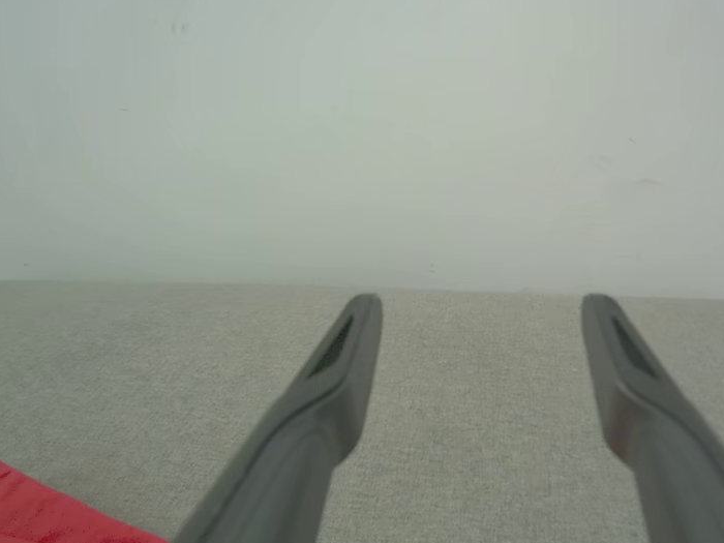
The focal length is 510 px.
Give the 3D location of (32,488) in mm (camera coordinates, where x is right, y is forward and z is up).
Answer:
(-180, 316, -121)

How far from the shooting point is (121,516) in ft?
1.07

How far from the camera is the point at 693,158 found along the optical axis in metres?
0.53

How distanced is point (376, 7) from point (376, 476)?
1.603ft

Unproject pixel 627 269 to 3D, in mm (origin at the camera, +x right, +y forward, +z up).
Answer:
(345, 609, 4)

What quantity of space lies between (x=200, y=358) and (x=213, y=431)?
0.10 meters

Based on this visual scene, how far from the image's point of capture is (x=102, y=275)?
870 mm

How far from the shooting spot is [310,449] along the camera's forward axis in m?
0.08

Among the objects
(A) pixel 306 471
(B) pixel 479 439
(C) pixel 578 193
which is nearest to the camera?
(A) pixel 306 471

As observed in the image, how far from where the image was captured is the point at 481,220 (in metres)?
0.64

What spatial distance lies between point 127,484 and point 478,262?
18.24 inches

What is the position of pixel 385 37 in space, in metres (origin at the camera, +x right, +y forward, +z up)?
(0.027, 0.578, 0.264)

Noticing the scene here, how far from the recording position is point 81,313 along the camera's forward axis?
57.2 centimetres

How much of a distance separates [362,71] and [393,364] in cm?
36.4

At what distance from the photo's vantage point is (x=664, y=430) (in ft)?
0.22

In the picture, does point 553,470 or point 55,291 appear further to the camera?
point 55,291

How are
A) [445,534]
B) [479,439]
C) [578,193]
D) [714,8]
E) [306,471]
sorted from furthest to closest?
[578,193] → [714,8] → [479,439] → [445,534] → [306,471]

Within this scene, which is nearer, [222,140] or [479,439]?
[479,439]

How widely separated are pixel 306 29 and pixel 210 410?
17.02 inches

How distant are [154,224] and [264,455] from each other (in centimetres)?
77.5

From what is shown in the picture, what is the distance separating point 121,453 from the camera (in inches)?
14.58

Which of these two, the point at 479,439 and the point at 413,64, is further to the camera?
the point at 413,64

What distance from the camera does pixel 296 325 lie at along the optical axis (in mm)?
487
